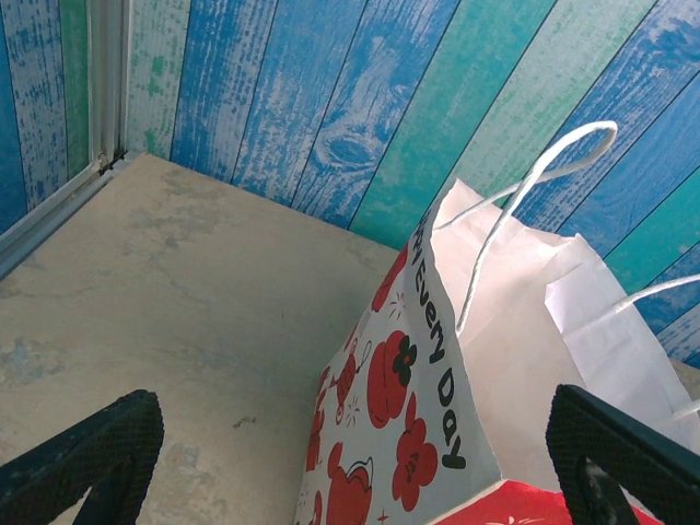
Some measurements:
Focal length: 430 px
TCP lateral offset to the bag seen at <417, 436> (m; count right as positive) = 0.03
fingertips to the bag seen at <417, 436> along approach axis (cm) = 7
